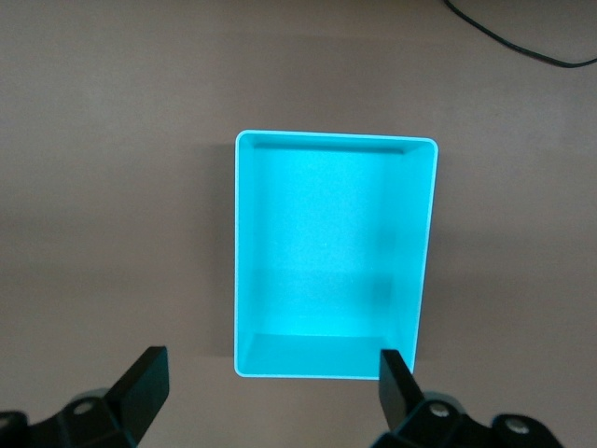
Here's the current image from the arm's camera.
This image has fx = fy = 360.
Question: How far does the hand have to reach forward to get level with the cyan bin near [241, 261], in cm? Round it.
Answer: 26 centimetres.

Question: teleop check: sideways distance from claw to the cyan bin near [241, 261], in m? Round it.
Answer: Left by 0.06 metres.

